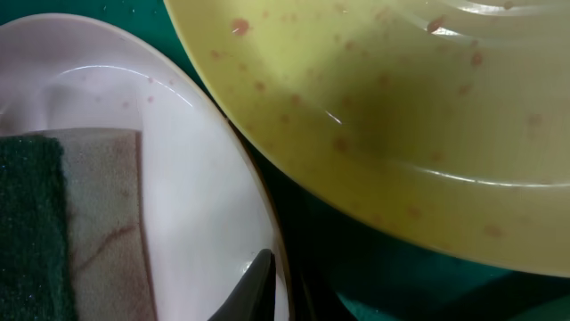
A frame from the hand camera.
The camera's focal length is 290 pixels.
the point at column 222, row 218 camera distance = 11cm
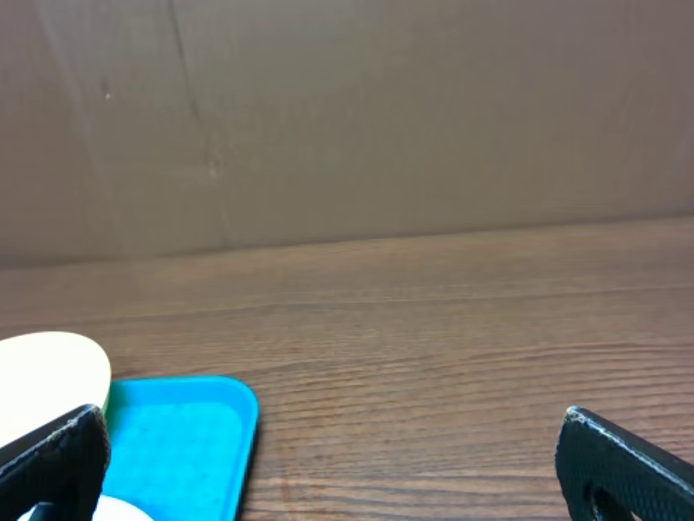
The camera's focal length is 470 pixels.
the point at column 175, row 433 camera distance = 34cm
